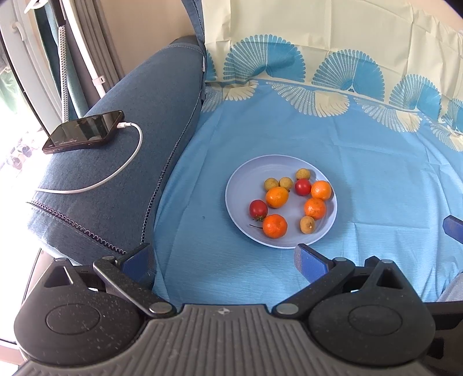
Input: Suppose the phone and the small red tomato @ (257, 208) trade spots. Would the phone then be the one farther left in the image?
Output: no
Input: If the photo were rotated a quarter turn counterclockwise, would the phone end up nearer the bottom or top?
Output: bottom
